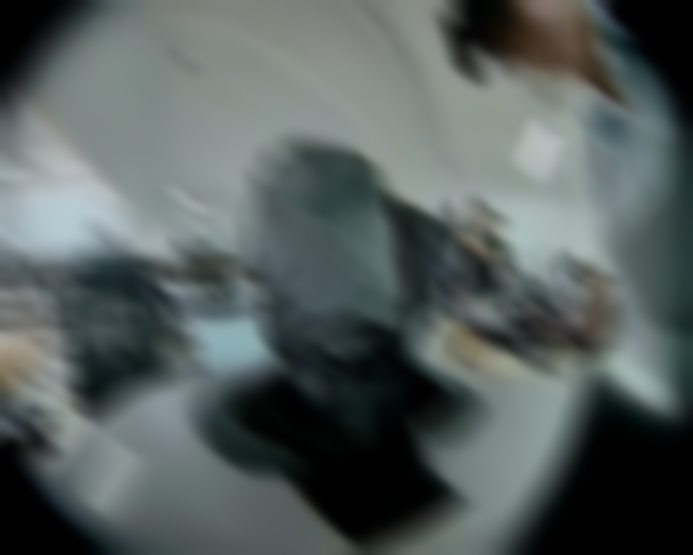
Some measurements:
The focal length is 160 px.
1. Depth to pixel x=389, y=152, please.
10.7ft.
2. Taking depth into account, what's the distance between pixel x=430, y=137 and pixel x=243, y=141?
12.8ft.
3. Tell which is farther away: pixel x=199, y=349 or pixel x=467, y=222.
Pixel x=467, y=222.
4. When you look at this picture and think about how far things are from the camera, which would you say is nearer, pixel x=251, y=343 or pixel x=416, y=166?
Pixel x=251, y=343.
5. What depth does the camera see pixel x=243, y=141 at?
8.4ft.
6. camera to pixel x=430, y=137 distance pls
8.2ft.
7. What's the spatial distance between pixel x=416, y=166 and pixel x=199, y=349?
16.9ft.
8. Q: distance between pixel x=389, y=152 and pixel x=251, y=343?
14.4ft.
